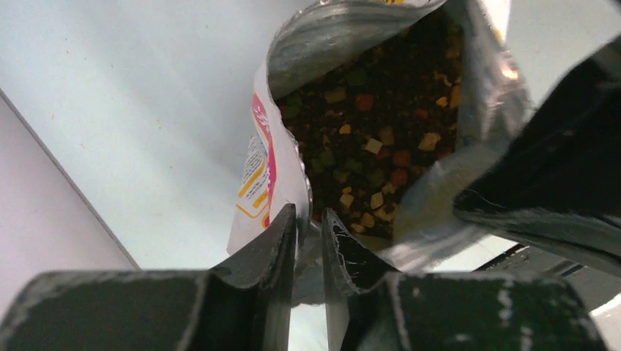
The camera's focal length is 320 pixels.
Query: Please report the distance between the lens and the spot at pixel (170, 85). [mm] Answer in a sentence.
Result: The estimated depth of the spot at pixel (170, 85) from the camera is 439mm.
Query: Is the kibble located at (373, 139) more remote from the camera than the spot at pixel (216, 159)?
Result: No
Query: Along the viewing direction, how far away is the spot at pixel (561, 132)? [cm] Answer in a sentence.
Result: Seen from the camera, the spot at pixel (561, 132) lies at a depth of 10.6cm.
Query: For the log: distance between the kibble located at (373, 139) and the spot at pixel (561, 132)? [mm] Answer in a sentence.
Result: distance from the kibble located at (373, 139) to the spot at pixel (561, 132) is roughly 166mm
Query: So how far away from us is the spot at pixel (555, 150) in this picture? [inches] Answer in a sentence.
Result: Seen from the camera, the spot at pixel (555, 150) lies at a depth of 4.2in.
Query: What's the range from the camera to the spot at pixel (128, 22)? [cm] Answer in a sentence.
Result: From the lens, the spot at pixel (128, 22) is about 43.4cm away.
